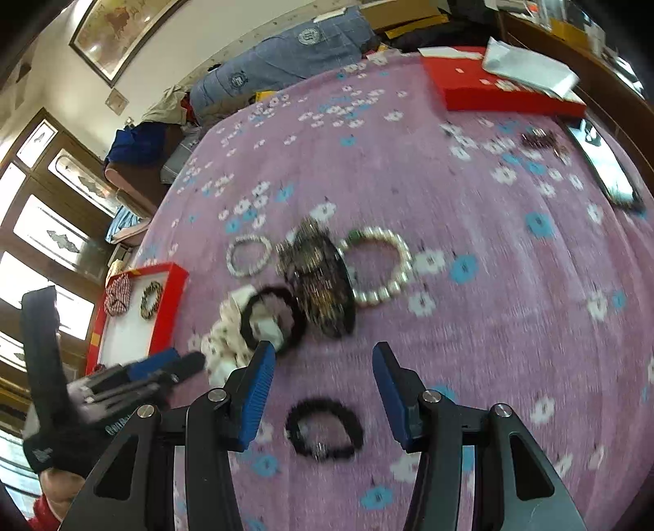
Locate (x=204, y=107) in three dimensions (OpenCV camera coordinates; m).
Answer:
(-0.879, -1.301, 1.387)

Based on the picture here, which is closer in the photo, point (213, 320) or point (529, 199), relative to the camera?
point (529, 199)

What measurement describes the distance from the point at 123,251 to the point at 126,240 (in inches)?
10.51

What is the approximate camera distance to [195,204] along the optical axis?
1.281 ft

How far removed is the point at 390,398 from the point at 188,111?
2.25 metres

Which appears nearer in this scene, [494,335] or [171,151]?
[494,335]

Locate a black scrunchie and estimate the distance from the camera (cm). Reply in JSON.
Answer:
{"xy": [271, 315], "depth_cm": 19.8}

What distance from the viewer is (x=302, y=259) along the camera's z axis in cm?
17.1

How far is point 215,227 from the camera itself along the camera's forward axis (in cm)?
32.7

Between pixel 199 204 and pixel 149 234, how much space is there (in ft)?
0.54

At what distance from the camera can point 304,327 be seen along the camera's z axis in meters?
0.20

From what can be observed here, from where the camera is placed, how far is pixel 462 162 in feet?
0.67

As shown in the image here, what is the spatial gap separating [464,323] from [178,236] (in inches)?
16.54

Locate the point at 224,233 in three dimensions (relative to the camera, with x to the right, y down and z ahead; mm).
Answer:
(-130, -65, 310)

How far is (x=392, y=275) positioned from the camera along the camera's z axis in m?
0.19

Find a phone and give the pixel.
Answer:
[605, 168]

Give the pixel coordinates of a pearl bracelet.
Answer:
(380, 266)

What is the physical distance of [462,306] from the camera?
0.523ft

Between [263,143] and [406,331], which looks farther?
[263,143]

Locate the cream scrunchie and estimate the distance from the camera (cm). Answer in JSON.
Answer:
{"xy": [228, 339], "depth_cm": 19.8}

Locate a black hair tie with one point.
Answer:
(324,429)

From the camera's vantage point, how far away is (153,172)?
1.40 m
